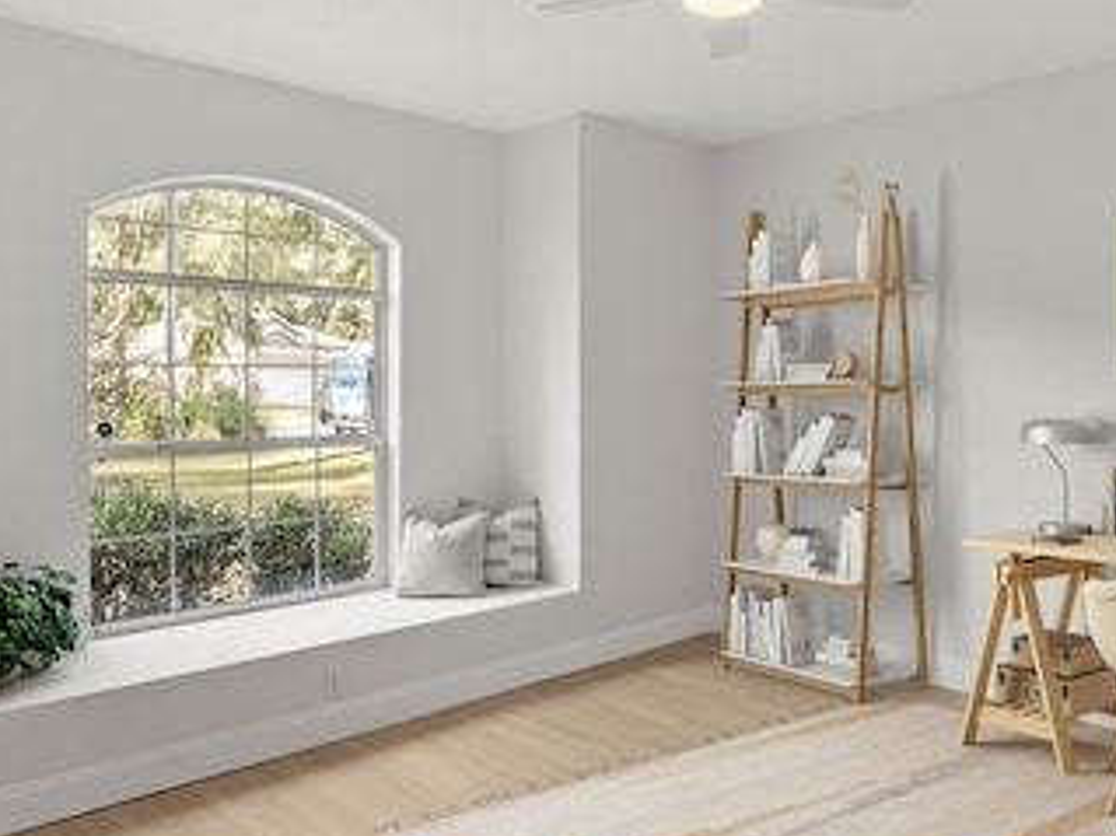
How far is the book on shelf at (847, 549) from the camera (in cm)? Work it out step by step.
Edges: (851, 506), (848, 583)
Real size ≈ 32.4 cm
Size in pixels = √((851 − 848)² + (583 − 506)²) = 77 px
Focal length ≈ 1110 px
Distance from the camera = focal length × real size / size in pixels = 1110 × 32.4 / 77 = 467.1 cm
